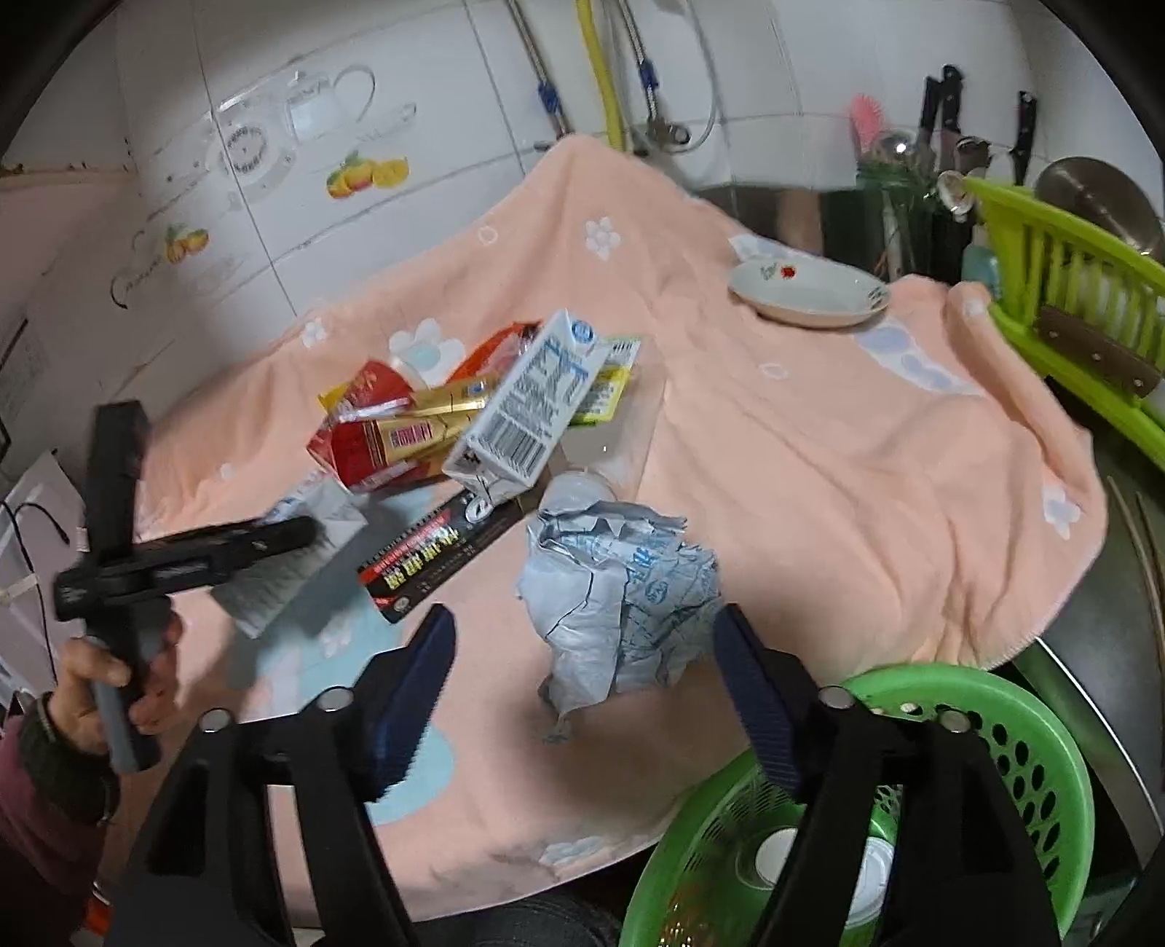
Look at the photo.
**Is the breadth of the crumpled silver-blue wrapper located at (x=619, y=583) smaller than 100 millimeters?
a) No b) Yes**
b

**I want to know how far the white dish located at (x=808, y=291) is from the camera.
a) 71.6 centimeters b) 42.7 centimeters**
b

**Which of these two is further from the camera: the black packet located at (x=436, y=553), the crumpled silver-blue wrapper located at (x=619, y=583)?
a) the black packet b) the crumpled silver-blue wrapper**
a

